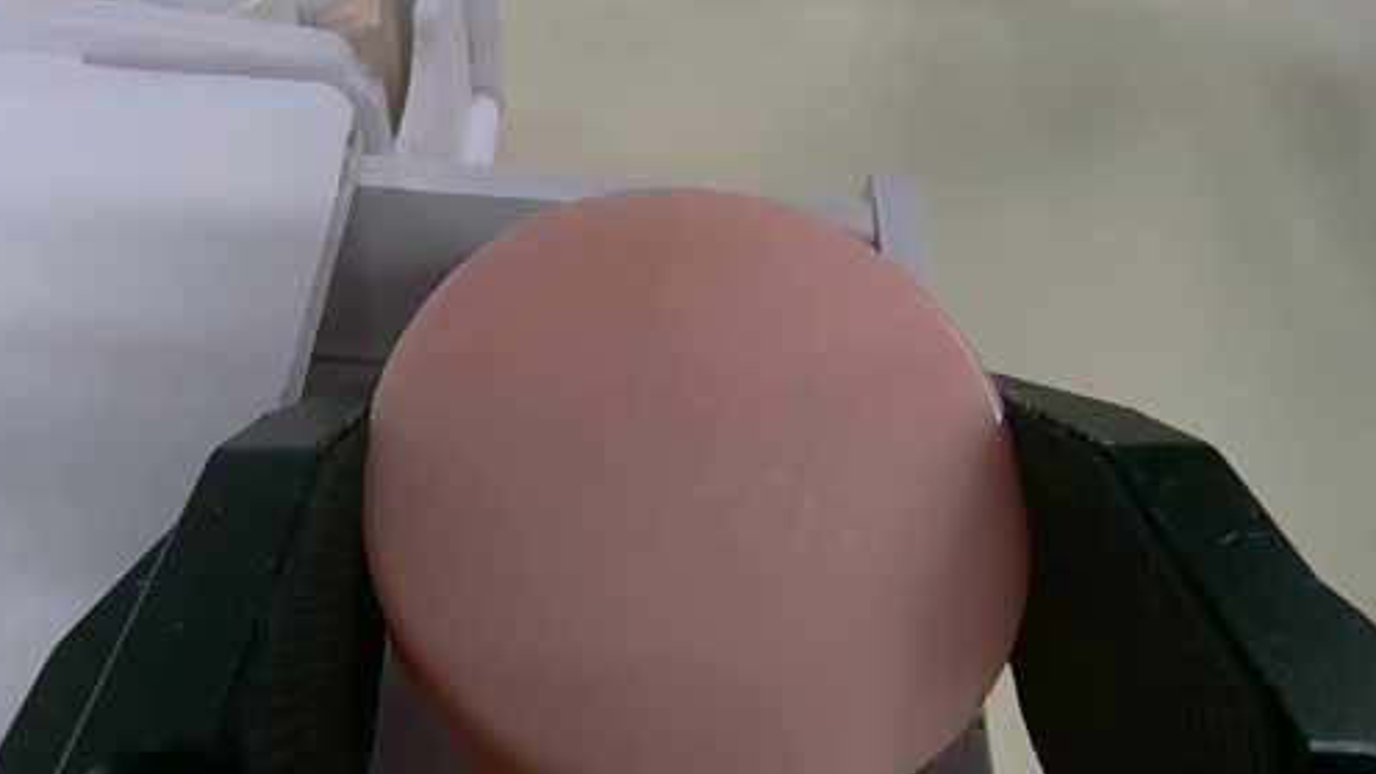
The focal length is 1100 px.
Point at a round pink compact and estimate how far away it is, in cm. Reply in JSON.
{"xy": [697, 522], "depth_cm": 8.6}
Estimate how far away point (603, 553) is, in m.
0.084
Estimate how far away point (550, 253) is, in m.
0.100
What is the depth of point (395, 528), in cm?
8.6
